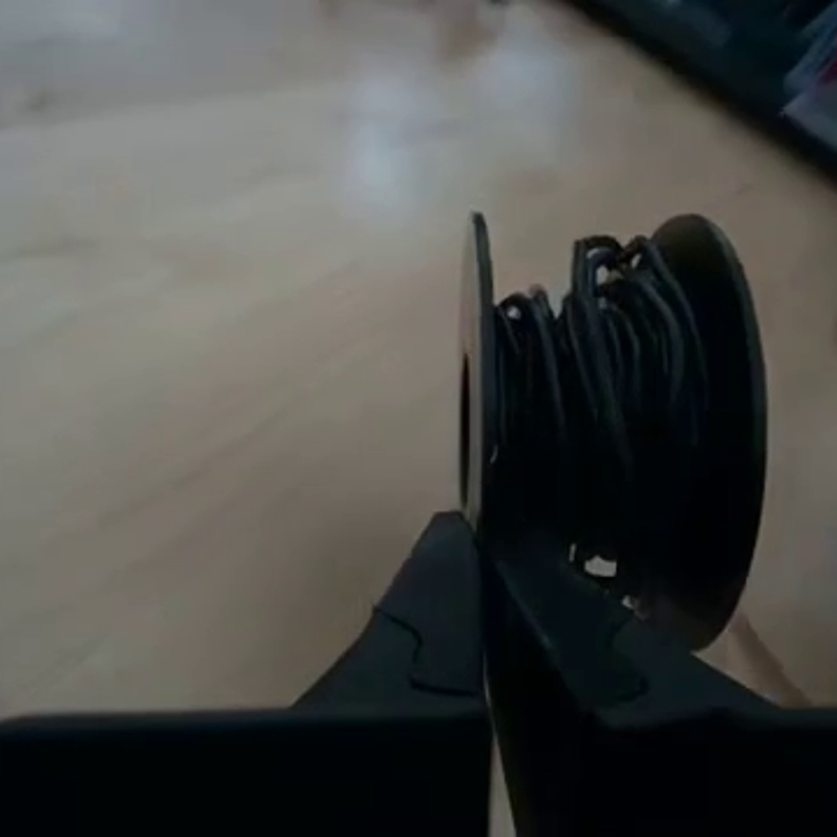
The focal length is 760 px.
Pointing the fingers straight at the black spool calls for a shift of 2 centimeters to the right and 2 centimeters up.
